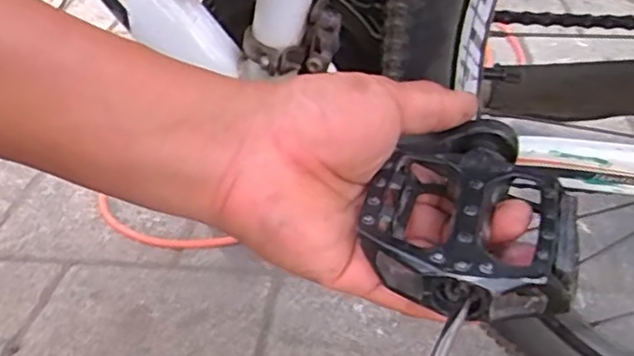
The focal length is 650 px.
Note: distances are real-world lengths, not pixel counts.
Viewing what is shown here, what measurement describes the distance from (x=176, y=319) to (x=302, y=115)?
0.47m

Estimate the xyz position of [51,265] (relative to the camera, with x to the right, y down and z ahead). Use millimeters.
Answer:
(-315, 103, 781)

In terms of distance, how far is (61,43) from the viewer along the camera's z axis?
0.940 ft

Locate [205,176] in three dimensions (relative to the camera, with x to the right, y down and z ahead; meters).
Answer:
(-0.048, -0.001, 0.278)

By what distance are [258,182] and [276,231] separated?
0.02m

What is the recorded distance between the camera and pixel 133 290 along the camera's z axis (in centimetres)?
73.4

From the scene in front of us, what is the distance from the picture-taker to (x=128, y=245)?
0.81 metres

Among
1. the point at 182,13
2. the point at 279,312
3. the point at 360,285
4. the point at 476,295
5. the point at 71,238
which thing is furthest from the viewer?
the point at 71,238

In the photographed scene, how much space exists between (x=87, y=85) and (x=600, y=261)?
0.64 metres

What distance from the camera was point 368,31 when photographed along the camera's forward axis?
46.0 cm

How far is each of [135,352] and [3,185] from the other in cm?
39.8

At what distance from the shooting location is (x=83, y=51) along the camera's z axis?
28.8 centimetres

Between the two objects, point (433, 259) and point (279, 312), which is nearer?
point (433, 259)

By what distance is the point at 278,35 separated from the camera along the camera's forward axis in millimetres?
420

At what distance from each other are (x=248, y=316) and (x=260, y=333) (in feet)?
0.09

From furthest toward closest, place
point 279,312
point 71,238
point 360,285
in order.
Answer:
point 71,238 → point 279,312 → point 360,285

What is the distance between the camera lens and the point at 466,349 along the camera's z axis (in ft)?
2.13

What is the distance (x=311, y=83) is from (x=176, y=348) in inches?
17.44

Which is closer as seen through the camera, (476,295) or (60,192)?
(476,295)

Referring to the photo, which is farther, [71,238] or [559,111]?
[71,238]

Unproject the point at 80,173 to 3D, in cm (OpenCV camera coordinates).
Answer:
(-10.5, -0.2, 29.2)

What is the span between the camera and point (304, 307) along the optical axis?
70.1 cm

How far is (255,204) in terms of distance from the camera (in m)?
0.27
